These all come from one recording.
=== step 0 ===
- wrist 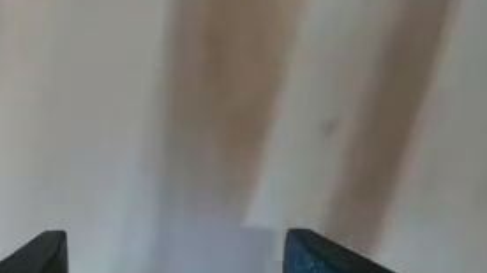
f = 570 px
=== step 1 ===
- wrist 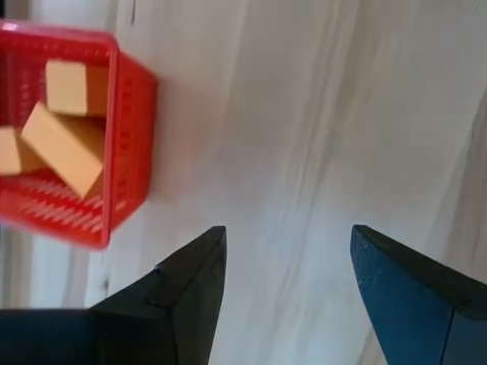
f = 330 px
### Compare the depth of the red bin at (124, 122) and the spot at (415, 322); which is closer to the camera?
Should be the spot at (415, 322).

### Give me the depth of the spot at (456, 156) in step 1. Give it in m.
I'd say 0.168m.

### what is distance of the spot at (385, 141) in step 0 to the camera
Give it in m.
About 0.197m from the camera.

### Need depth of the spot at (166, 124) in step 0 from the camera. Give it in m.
It's about 0.205m away.

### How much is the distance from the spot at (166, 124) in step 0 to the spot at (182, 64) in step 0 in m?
Roughly 0.022m in a straight line.

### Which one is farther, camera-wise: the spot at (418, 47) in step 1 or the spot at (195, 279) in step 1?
The spot at (418, 47) in step 1 is more distant.

